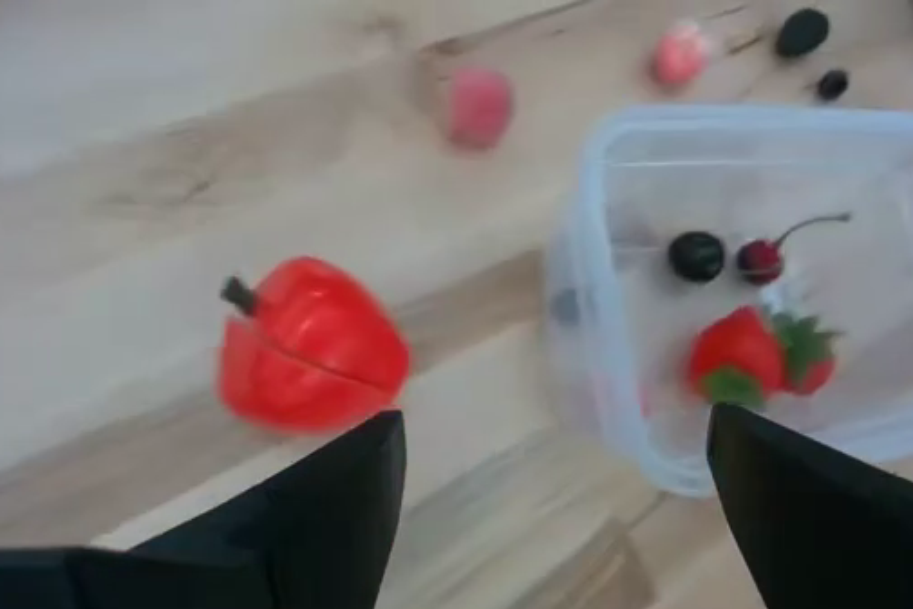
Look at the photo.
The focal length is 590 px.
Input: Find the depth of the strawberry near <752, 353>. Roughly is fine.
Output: approx. 24 cm
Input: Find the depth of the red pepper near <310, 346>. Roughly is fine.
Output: approx. 18 cm
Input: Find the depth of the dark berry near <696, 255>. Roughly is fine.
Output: approx. 26 cm
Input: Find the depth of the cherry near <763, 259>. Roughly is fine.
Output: approx. 27 cm
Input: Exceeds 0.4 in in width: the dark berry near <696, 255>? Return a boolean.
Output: true
